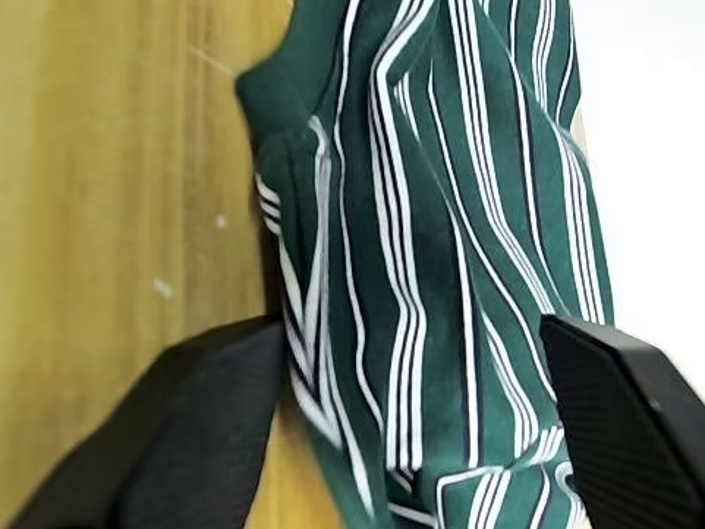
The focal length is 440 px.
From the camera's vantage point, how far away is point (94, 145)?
0.296 ft

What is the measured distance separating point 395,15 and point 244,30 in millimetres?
50

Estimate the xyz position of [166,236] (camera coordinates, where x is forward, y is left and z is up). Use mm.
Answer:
(96, 39, 6)

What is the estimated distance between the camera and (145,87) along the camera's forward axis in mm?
100

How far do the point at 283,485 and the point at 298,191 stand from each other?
7.4 cm

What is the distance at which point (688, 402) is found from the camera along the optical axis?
0.061 meters

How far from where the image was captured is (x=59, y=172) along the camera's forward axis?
0.086 m

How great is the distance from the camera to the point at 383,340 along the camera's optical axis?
0.353 ft

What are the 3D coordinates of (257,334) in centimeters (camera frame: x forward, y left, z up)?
(7.8, 1.7, -1.3)

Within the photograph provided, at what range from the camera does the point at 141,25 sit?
10.2 cm

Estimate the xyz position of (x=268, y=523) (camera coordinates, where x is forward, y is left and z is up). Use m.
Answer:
(0.106, 0.020, -0.063)

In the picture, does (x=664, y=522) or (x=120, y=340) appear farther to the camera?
(x=120, y=340)

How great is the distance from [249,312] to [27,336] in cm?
4.1

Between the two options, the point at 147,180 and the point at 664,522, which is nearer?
the point at 664,522

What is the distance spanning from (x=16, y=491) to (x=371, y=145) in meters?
0.104

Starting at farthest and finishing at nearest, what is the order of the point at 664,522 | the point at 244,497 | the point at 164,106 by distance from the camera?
the point at 164,106 → the point at 244,497 → the point at 664,522

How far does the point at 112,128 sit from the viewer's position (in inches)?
3.67

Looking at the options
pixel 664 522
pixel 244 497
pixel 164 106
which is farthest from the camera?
pixel 164 106

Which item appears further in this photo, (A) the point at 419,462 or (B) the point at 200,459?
(A) the point at 419,462

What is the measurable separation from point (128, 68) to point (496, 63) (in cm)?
14.7

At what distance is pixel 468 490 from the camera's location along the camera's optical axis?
0.383 ft

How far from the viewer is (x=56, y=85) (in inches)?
3.48

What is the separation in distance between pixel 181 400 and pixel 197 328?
0.037 m
